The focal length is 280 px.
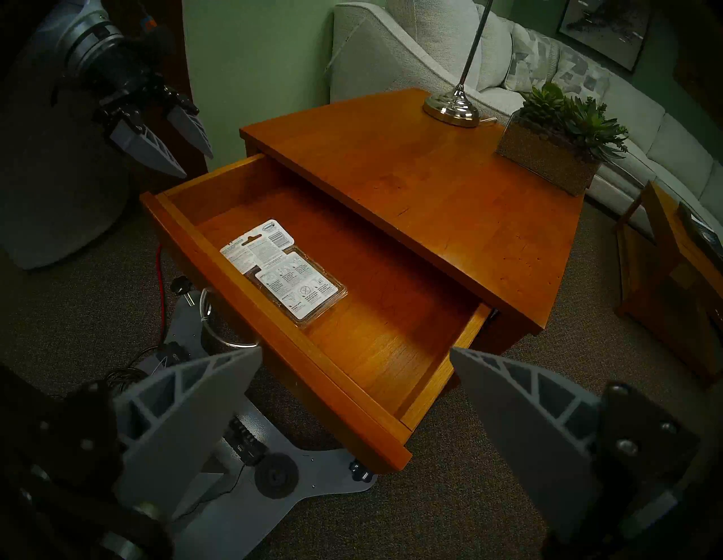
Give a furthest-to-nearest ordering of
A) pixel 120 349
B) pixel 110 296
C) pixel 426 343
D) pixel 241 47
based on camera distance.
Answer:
pixel 110 296 > pixel 120 349 > pixel 241 47 > pixel 426 343

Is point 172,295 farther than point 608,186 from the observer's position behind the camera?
No

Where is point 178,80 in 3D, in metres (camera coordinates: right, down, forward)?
(-0.447, -0.496, 0.582)

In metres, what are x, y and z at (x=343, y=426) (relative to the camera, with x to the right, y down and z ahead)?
(-0.011, 0.129, 0.230)

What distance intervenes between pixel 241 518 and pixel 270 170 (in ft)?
2.36

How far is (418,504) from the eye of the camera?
2.089 feet

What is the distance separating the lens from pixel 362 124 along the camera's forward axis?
541 mm

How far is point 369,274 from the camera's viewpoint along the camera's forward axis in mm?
428

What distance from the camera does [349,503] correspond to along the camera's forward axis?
0.62 m

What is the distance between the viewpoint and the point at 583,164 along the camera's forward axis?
459mm

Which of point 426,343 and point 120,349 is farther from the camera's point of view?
point 120,349

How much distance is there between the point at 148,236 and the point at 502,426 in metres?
1.34

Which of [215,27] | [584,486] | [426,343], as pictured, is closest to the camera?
[584,486]

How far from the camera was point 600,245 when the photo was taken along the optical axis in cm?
145.8

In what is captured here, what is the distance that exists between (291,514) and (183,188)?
74.9cm

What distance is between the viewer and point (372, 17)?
2.445ft

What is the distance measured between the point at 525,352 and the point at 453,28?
1.21 meters

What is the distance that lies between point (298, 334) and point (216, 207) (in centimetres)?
31.0

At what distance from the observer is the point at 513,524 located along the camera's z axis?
609mm

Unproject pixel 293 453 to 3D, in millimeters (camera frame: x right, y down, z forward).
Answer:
(-149, 411, 604)

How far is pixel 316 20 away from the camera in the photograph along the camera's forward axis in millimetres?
782

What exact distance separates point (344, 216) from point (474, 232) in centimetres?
23.5

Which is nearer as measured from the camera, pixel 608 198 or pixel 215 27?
pixel 215 27
